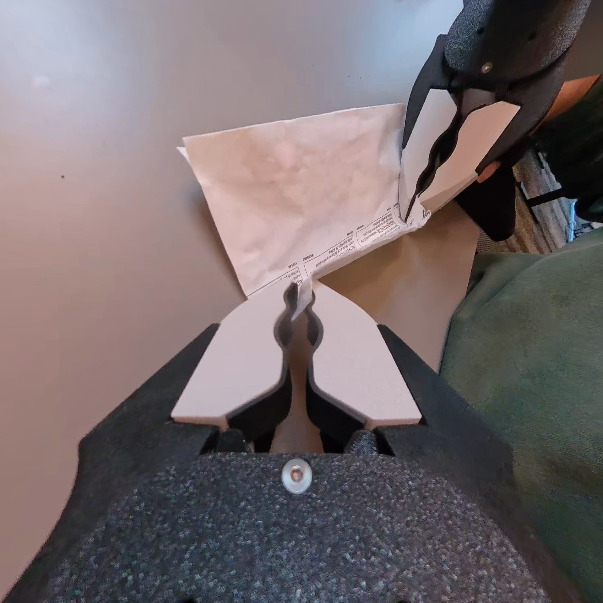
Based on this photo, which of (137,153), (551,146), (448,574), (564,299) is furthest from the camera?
(551,146)

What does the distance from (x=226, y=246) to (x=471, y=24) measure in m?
0.22

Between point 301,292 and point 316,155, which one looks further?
point 316,155

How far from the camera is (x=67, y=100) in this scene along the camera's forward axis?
0.348 ft

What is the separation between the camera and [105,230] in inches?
4.27

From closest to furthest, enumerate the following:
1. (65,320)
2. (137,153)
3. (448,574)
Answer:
(448,574)
(65,320)
(137,153)

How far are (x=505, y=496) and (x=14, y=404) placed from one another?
0.15m

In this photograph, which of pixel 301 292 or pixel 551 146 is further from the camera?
pixel 551 146

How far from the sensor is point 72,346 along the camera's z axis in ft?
0.32

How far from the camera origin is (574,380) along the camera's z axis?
173 millimetres

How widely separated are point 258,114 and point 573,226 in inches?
183.86

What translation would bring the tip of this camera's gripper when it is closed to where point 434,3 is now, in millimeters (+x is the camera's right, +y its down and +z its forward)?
(170, -368, 177)

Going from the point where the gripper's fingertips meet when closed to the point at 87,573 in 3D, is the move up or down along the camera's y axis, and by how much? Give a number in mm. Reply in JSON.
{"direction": "down", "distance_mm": 50}

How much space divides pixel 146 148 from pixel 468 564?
17.2 centimetres

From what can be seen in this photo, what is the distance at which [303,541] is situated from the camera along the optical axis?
1.61 inches

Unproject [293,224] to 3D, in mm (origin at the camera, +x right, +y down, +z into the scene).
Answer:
(-5, -47, 153)

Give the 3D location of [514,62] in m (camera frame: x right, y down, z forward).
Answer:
(0.133, -0.149, 0.158)

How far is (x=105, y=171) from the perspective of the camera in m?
0.11

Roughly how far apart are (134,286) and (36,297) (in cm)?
3.1

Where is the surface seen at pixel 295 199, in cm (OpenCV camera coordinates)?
(-0.3, -6.1, 15.2)

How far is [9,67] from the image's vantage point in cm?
9.7

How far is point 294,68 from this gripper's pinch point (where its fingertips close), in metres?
0.16

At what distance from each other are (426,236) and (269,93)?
18.2cm

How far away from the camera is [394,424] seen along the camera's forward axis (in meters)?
0.06

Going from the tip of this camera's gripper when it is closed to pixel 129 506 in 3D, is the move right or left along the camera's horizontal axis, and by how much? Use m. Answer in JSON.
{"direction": "left", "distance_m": 0.029}

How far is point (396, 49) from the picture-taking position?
0.842 feet

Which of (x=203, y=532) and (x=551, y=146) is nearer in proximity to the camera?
(x=203, y=532)
